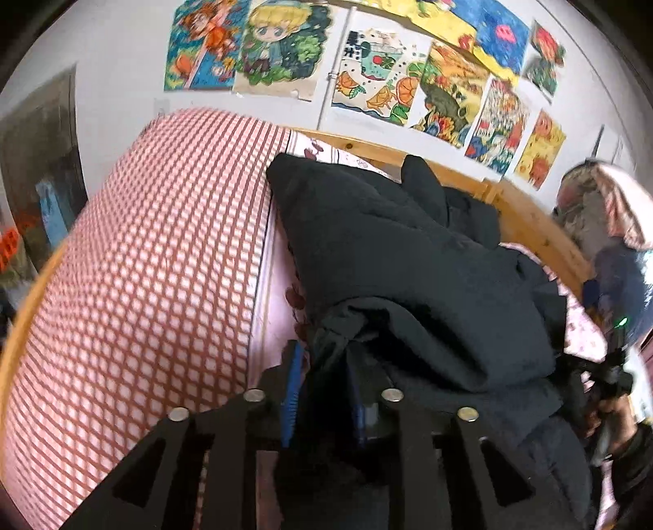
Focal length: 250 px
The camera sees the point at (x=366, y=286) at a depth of 13.2 cm.
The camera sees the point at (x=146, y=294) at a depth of 13.5 cm.
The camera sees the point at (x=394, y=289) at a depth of 13.2 cm.
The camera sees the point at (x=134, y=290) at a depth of 13.2 cm.
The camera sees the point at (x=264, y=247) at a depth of 20.7 cm.
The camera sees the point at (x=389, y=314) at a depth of 12.0 cm.
